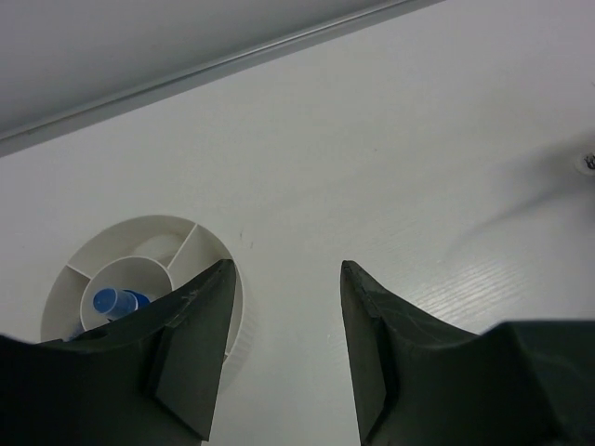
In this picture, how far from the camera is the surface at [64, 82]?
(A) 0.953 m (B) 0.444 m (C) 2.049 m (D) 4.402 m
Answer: B
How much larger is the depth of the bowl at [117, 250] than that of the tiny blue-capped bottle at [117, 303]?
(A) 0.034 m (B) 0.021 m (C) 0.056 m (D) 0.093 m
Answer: D
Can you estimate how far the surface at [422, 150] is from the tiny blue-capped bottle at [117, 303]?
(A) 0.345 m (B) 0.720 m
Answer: A
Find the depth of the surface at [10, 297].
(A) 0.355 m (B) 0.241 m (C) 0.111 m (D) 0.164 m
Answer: A
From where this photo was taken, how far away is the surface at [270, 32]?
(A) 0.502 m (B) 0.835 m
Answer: A
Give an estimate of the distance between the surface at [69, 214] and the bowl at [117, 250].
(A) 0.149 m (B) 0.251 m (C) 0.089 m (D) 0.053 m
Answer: A
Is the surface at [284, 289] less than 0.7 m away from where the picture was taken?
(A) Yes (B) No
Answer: A
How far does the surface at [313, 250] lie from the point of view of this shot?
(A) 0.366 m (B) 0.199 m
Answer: A
